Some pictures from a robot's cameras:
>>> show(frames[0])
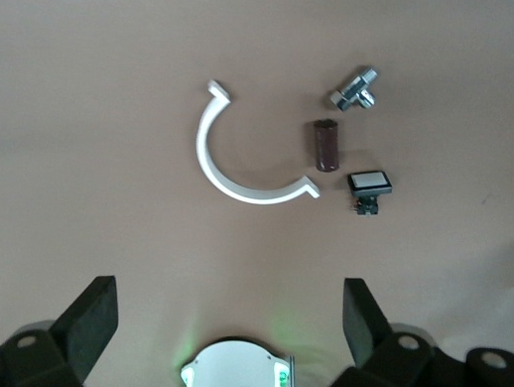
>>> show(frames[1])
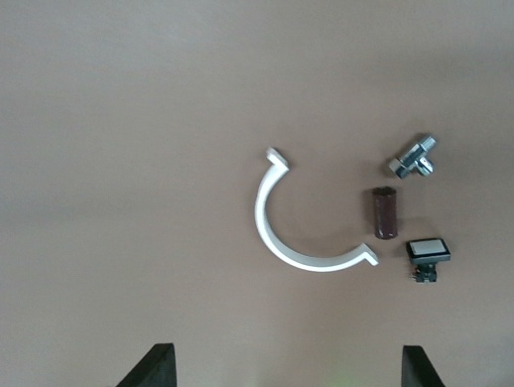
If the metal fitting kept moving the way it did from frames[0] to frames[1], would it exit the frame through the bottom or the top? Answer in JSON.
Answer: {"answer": "the bottom"}
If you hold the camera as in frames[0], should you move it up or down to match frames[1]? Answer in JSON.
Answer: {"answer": "up"}
